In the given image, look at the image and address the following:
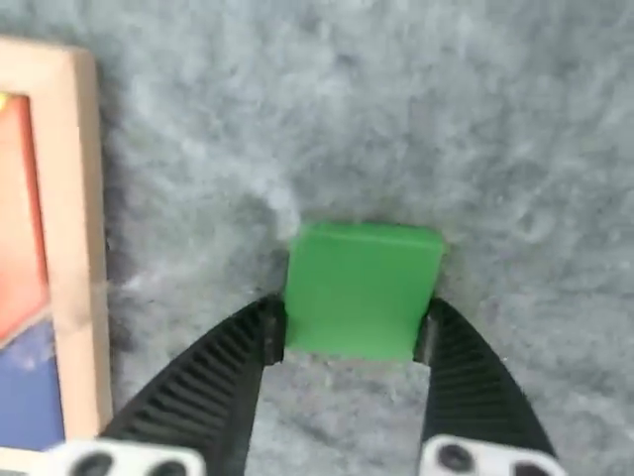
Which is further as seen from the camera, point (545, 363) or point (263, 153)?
point (545, 363)

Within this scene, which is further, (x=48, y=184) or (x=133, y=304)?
(x=133, y=304)

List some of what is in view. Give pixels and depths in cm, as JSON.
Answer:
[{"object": "green square", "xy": [365, 283], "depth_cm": 10.7}]

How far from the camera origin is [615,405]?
0.131m

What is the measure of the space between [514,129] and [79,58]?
0.303 ft

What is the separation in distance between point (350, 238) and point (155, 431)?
0.055 m

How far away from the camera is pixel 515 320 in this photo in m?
0.120

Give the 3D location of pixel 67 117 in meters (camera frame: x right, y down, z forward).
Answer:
(-0.053, -0.025, 0.092)

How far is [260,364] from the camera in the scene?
0.107 metres

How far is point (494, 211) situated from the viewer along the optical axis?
108 mm

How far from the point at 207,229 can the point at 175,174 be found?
15 millimetres

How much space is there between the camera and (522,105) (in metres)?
0.098

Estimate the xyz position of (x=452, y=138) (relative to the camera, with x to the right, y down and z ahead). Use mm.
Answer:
(28, -23, 101)

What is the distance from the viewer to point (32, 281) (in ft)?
0.352

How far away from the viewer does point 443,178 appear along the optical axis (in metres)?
0.104

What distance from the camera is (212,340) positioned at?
0.101 metres

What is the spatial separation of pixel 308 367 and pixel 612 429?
0.094 meters
